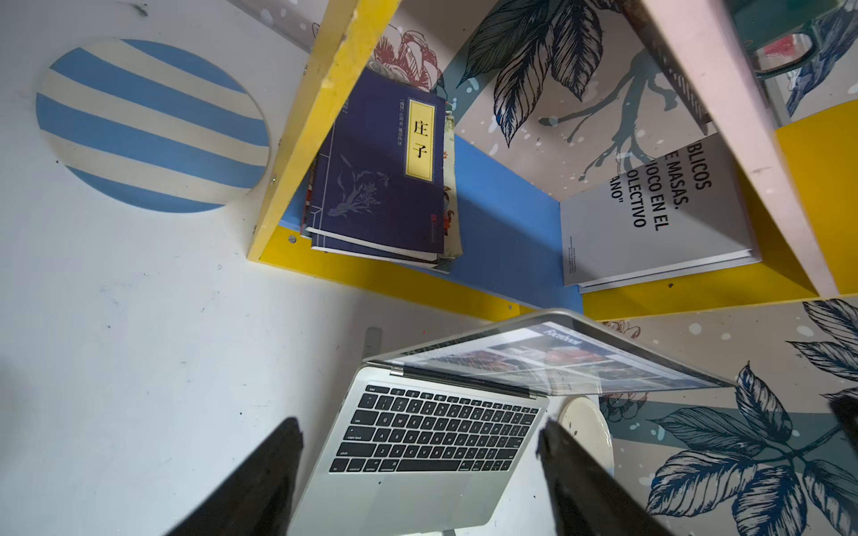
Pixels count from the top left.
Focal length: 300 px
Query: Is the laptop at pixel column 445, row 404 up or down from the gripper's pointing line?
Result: down
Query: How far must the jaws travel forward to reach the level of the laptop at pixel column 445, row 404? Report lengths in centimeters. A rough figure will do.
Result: about 18 centimeters
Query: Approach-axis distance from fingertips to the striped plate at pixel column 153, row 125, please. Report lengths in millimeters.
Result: about 310 millimeters
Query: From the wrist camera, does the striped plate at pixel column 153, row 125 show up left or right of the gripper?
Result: left
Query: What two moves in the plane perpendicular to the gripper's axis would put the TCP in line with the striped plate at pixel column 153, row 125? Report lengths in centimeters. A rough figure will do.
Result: left by 31 centimeters and up by 6 centimeters
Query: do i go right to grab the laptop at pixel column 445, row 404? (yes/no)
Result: yes
